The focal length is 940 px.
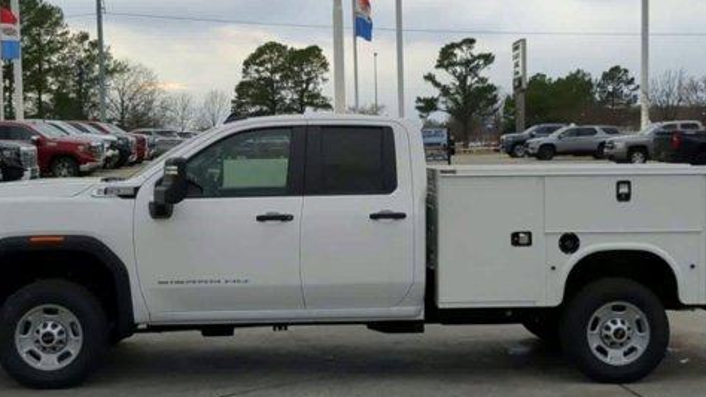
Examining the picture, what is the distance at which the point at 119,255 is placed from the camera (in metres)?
6.38

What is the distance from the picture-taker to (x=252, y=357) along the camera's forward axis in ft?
25.2

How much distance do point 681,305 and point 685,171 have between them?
1.01m

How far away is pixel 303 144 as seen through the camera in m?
6.62

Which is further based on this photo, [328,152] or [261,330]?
[261,330]

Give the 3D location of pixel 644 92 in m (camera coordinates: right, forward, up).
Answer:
(12.51, 40.15, 4.54)

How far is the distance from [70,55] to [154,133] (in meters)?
24.4

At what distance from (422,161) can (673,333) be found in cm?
341

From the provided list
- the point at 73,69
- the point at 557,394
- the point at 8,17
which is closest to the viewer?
the point at 557,394

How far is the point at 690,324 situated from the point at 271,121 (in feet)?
15.4

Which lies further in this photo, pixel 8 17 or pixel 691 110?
pixel 691 110

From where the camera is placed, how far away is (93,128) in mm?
36162

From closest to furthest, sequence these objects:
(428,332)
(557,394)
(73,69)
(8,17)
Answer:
(557,394), (428,332), (8,17), (73,69)

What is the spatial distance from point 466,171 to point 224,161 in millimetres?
1706

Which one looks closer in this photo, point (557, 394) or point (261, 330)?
point (557, 394)

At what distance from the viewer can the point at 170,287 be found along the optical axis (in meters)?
6.40

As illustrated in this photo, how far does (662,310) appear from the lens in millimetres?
6582

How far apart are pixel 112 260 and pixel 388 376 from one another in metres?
2.19

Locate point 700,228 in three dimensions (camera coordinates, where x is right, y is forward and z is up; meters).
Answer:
(2.43, 6.54, -0.21)

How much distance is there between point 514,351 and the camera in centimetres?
785

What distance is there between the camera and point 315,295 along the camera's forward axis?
21.2 feet

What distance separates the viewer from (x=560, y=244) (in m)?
6.52

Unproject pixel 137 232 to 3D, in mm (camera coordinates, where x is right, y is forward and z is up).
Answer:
(-1467, 6382, -234)
